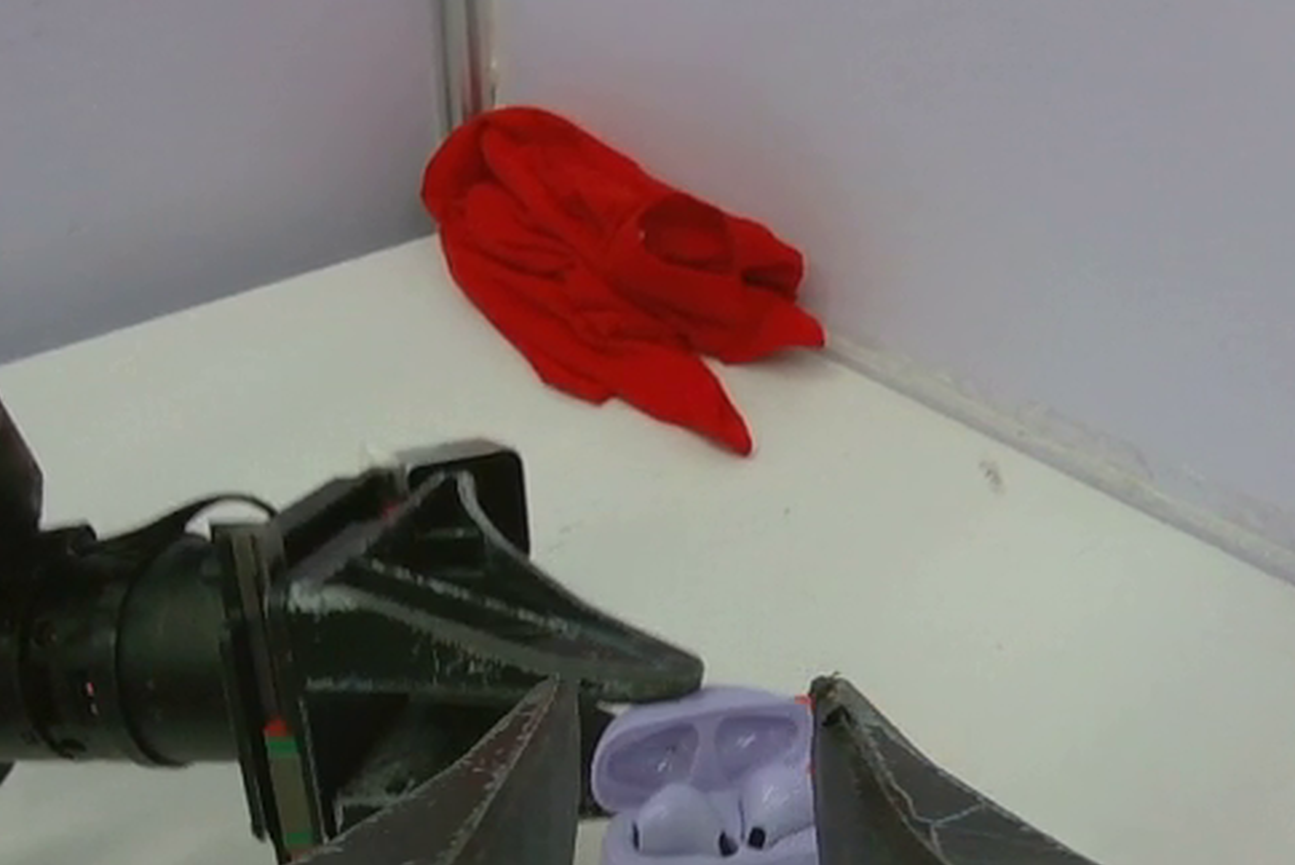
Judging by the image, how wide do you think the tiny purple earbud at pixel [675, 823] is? 0.6in, roughly.
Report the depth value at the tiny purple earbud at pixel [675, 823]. Close to 7.5in.
